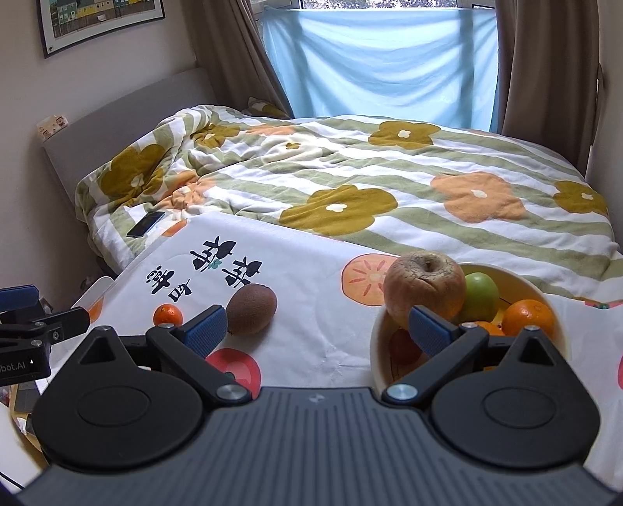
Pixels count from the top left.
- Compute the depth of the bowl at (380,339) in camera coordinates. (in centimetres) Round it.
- ~23 cm
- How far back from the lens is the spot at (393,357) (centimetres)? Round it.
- ~23 cm
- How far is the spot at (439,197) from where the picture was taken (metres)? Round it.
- ~0.72 m
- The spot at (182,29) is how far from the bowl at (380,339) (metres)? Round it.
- ~1.92 m
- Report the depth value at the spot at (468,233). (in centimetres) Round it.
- ~62 cm
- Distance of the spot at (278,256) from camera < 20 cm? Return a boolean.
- false
